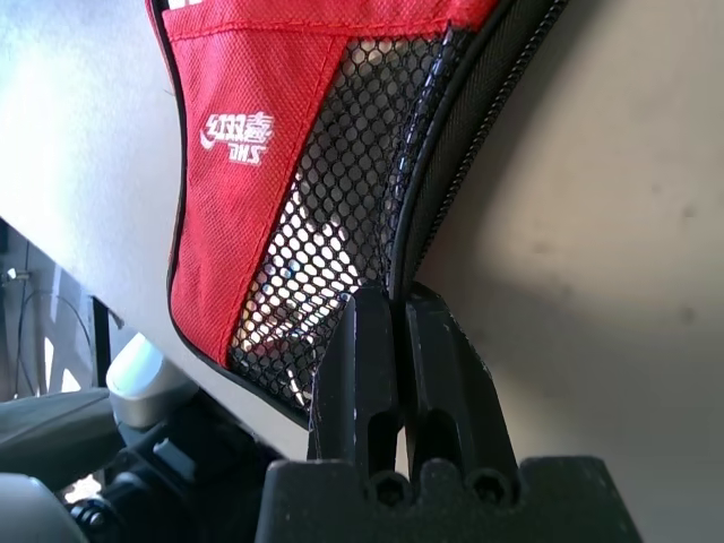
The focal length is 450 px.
> How much further from the camera does point (285, 235) appear to be than point (509, 20) (mm)? Reply in plain English.
Point (285, 235) is 38 mm farther back.
> How much further from the camera does point (368, 100) appear to be than point (326, 424) (mm)? Reply in plain English.
Point (368, 100) is 38 mm farther back.
> How much further from the camera does point (229, 240) appear to be than point (337, 360) (mm)? Reply in plain English.
Point (229, 240) is 57 mm farther back.
> Estimate the distance that separates point (337, 360) and point (368, 100). I need it in mm. Reply in plain English.
Around 68 mm, point to point.
